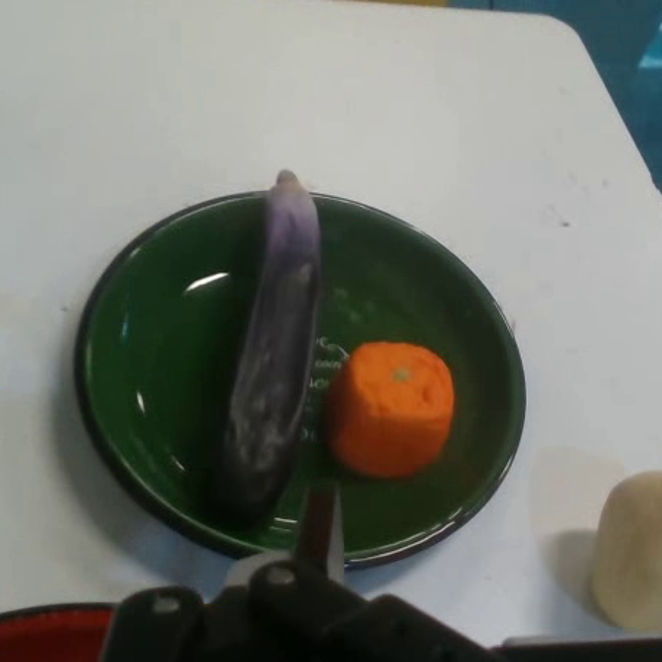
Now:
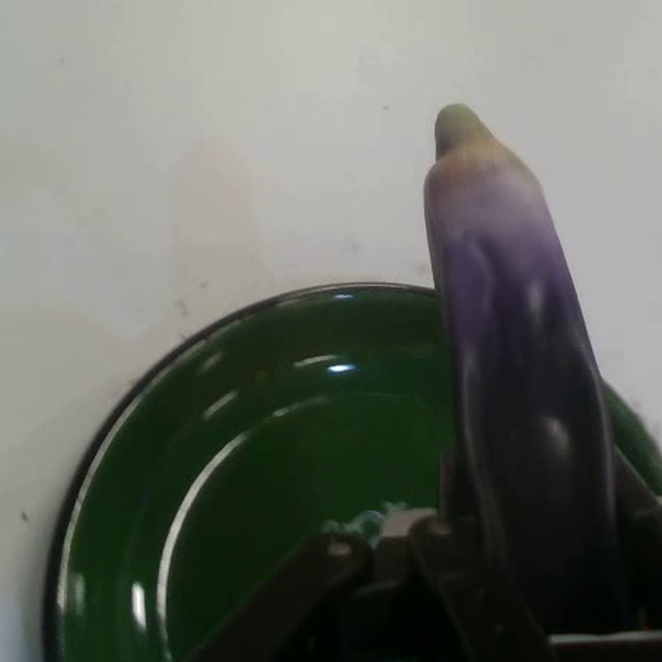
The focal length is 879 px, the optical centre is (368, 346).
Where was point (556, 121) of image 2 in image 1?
[469, 131]
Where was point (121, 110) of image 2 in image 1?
[157, 83]
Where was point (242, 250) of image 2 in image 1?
[229, 177]
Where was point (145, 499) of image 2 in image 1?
[141, 302]
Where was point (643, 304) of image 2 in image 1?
[514, 250]
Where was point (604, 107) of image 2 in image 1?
[506, 127]
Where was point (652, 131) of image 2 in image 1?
[539, 147]
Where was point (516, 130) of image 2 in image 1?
[438, 133]
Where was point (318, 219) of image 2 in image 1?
[286, 166]
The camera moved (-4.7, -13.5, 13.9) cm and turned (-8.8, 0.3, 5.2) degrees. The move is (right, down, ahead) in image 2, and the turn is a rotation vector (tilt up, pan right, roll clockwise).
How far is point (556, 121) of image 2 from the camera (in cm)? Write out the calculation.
Match in image 1: (469, 131)
Lens distortion: small
With the camera's turn undone = (469, 131) rotated by (8.8, -0.3, -5.2) degrees = (442, -27)
Shift in y = -27 - 121 = -148 px
Pixels from centre = -27 - 346 = -373 px
Depth = (focal length · move down - pixels from centre · move ahead) / shift = (879 · (-13.5) - (-373) · 13.9) / (-148) = (-11866.5 - (-5184.7)) / (-148) = -6681.8 / (-148) = 45.1 cm
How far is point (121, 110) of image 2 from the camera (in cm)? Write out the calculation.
Match in image 1: (157, 83)
Lens distortion: small
With the camera's turn undone = (157, 83) rotated by (8.8, -0.3, -5.2) degrees = (109, -50)
Shift in y = -50 - 110 = -160 px
Pixels from centre = -50 - 346 = -396 px
Depth = (focal length · move down - pixels from centre · move ahead) / shift = (879 · (-13.5) - (-396) · 13.9) / (-160) = (-11866.5 - (-5504.4)) / (-160) = -6362.1 / (-160) = 39.8 cm
